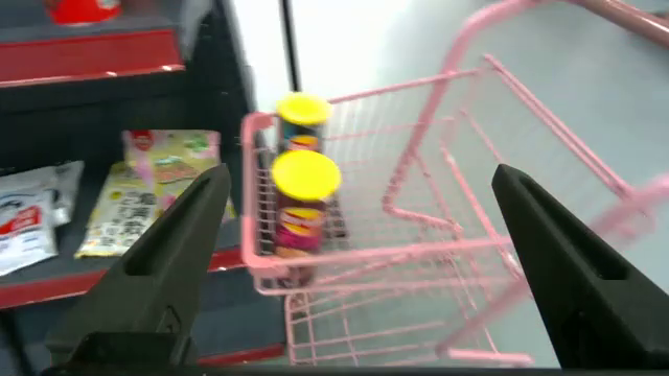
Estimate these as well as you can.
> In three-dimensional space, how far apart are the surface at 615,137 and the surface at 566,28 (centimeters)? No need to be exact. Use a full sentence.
The 3D distance between the surface at 615,137 and the surface at 566,28 comes to 132 centimeters.
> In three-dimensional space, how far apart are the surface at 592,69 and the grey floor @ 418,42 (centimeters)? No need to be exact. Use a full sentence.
The 3D distance between the surface at 592,69 and the grey floor @ 418,42 comes to 110 centimeters.
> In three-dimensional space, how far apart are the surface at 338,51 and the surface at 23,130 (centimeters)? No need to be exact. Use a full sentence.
The 3D distance between the surface at 338,51 and the surface at 23,130 comes to 190 centimeters.
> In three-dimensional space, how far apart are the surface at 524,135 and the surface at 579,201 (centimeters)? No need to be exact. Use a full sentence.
The 3D distance between the surface at 524,135 and the surface at 579,201 comes to 42 centimeters.
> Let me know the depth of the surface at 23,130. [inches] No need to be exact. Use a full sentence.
The depth of the surface at 23,130 is 29 inches.
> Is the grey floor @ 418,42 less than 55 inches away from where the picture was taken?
no
